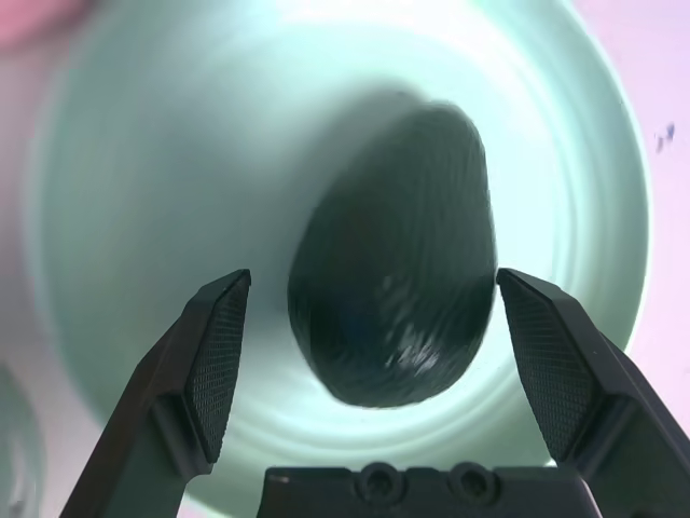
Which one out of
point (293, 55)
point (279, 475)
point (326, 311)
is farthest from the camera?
point (293, 55)

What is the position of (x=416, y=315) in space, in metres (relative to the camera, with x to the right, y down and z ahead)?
(0.016, 0.012, 0.089)

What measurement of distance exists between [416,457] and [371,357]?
6.9cm

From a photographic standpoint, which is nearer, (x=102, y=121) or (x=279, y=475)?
(x=279, y=475)

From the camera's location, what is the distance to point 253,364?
130 millimetres

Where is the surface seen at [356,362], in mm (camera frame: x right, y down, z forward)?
(4, 23, 93)

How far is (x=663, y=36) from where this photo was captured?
6.12 inches

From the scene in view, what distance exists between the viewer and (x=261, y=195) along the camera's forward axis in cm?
13.0

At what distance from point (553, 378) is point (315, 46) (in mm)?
113

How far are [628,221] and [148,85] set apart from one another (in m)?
0.155

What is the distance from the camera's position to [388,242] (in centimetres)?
8.7

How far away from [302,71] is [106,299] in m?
0.090

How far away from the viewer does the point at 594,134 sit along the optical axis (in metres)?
0.141

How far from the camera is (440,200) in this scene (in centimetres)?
9.0

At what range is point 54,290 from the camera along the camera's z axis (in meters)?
0.121

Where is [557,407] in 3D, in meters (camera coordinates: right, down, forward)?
(0.046, 0.031, 0.088)

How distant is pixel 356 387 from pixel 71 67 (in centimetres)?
10.9

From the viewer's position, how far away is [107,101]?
115 mm

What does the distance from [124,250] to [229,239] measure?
3.0 cm

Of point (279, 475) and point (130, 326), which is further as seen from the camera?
point (130, 326)

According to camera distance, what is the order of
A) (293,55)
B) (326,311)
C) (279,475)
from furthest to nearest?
(293,55), (326,311), (279,475)

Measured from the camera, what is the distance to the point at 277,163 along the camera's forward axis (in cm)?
13.0
